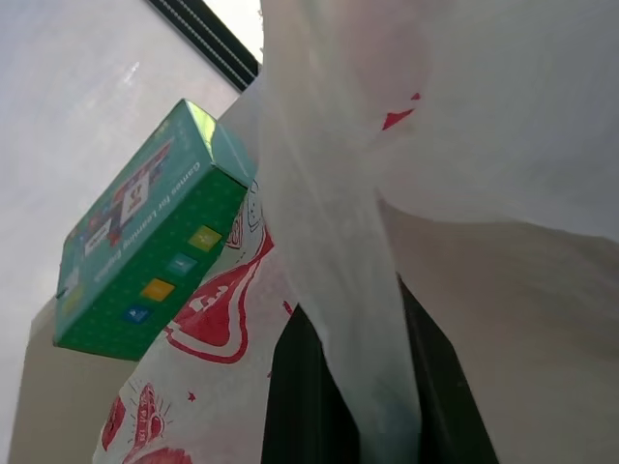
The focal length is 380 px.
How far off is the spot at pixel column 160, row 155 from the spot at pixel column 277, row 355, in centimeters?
27.6 centimeters
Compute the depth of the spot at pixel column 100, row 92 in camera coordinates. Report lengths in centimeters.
60.5 centimeters
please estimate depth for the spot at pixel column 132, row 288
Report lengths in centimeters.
26.5 centimeters
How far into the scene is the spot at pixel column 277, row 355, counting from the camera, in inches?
2.7 inches
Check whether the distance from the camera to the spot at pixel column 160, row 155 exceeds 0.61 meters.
No
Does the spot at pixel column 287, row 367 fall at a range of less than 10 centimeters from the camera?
Yes
